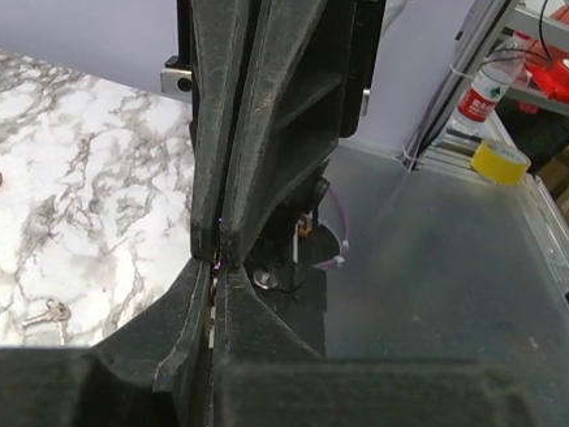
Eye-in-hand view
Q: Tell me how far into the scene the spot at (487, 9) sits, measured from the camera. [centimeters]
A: 77.1 centimeters
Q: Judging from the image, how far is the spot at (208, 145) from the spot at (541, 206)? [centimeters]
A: 98.2 centimeters
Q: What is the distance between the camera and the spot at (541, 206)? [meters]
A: 0.979 meters
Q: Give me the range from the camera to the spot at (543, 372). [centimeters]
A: 66.8 centimeters
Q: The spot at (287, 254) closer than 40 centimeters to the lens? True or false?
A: false
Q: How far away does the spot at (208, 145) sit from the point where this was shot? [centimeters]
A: 12.8 centimeters
